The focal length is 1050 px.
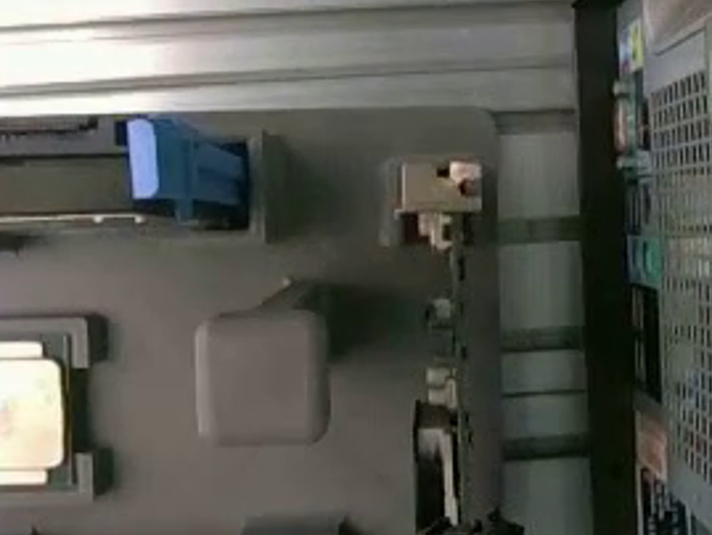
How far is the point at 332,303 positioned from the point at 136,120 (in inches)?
6.60

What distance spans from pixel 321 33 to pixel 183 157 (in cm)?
16.1

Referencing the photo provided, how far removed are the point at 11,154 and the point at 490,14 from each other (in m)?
0.20

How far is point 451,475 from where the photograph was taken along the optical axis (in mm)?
300

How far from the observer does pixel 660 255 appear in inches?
12.52

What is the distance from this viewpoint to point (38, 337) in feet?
1.21

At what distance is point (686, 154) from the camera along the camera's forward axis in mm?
283

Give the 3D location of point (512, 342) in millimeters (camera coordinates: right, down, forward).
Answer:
(58, 28, 381)

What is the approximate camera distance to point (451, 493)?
0.984 feet

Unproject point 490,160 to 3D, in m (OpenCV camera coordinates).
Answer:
(0.049, -0.038, 0.371)

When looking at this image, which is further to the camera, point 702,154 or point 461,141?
point 461,141

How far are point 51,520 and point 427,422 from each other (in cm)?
15.5

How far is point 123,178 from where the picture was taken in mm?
225

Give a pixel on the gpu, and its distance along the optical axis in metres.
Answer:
[438,390], 0.310 metres

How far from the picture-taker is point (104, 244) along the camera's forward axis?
37.6 cm

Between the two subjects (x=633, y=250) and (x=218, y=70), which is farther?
(x=218, y=70)

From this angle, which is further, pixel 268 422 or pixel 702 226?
pixel 702 226

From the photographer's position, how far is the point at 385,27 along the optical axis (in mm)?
375
